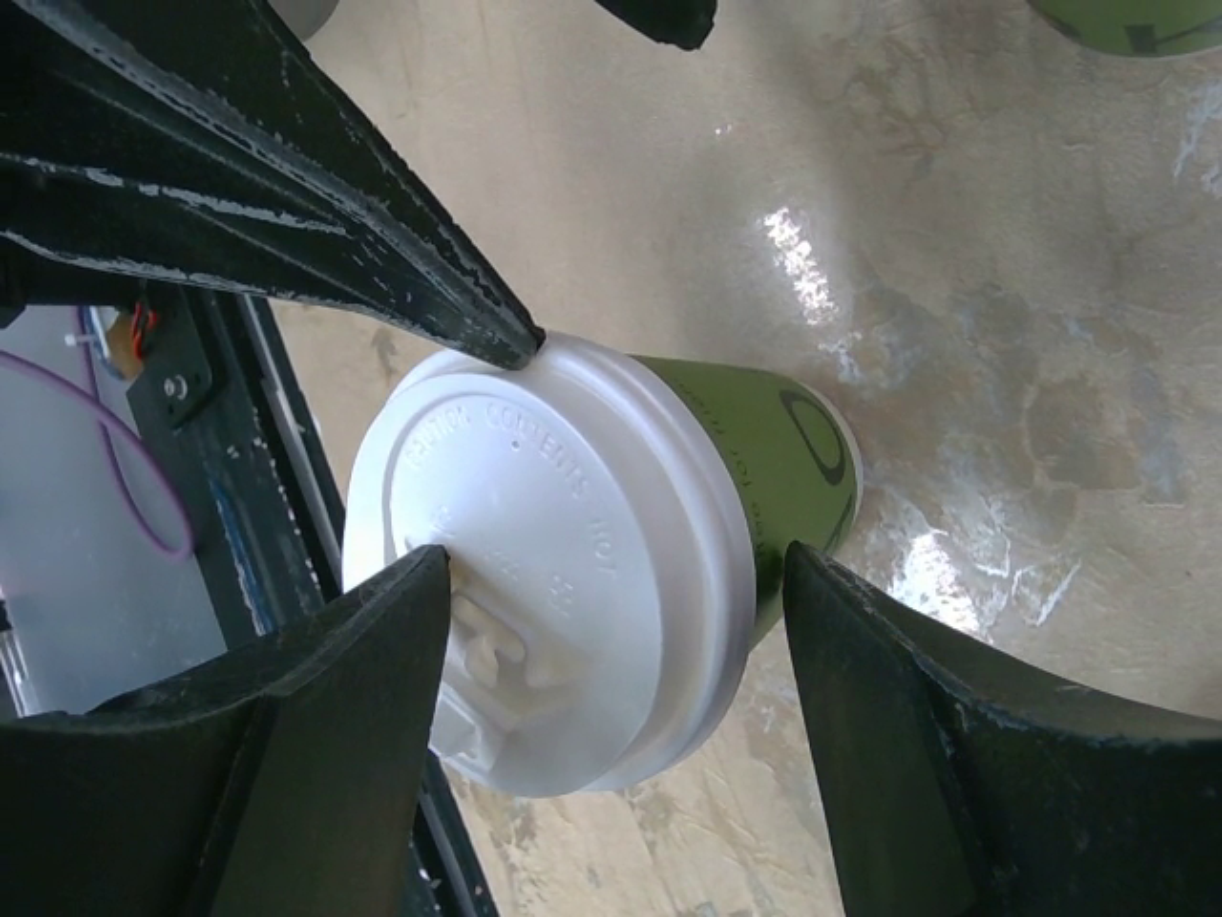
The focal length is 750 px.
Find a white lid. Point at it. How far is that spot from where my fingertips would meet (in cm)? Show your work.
Where the fingertips would meet: at (618, 560), depth: about 14.9 cm
White lid: at (579, 497), depth: about 12.1 cm
Forward = object depth - fingertip depth = 12.1 - 14.9 = -2.8 cm
Right of the fingertips: about -0.6 cm
Down from the fingertips: about -1.3 cm
Straight-line distance = sqrt(forward^2 + right^2 + down^2) = sqrt((-2.8)^2 + (-0.6)^2 + (-1.3)^2) = 3.1 cm
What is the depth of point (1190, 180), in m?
0.16
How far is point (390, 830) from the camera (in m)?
0.11
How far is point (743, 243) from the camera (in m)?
0.23
